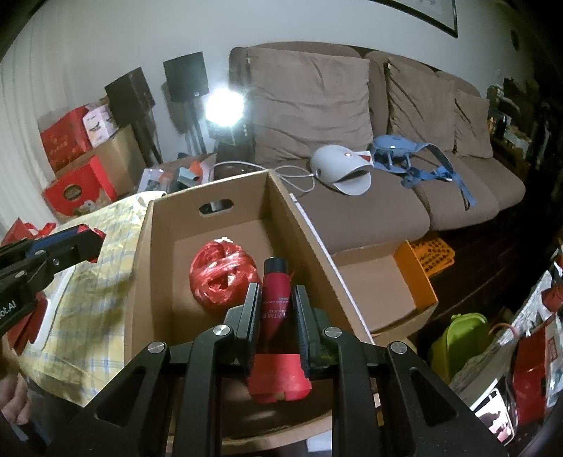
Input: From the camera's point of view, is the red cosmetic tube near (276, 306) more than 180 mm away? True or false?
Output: false
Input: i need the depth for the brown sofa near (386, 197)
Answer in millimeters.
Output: 656
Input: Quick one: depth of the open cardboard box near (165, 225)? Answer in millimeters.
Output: 391
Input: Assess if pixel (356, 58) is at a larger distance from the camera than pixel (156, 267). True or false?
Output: true
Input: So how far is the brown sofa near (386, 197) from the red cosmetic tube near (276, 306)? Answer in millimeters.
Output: 679
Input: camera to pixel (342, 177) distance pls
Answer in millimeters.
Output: 615
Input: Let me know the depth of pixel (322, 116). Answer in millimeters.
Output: 763
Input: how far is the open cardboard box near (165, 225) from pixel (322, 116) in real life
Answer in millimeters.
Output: 709
